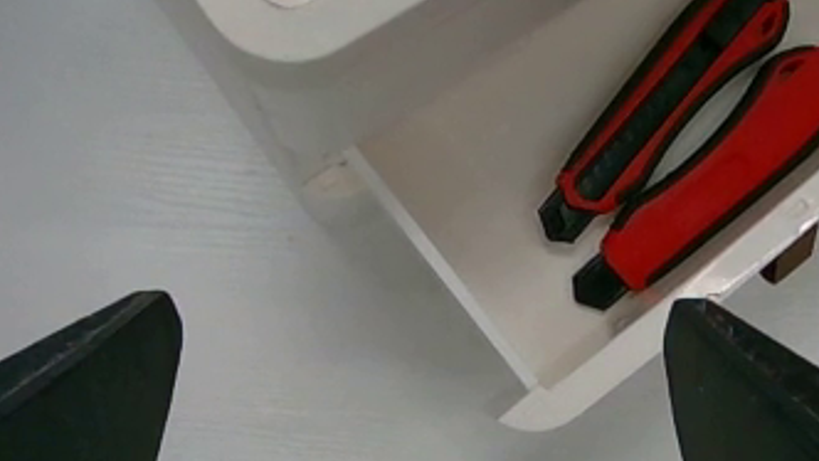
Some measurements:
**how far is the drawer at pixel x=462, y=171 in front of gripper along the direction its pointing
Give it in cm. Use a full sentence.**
In the gripper's forward direction, the gap from the tips to the drawer at pixel x=462, y=171 measures 19.3 centimetres.

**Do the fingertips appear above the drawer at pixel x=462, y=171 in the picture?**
No.

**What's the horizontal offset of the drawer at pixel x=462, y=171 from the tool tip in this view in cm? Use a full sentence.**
Lining my fingers up with the drawer at pixel x=462, y=171 takes a sideways move of 0.7 centimetres right.

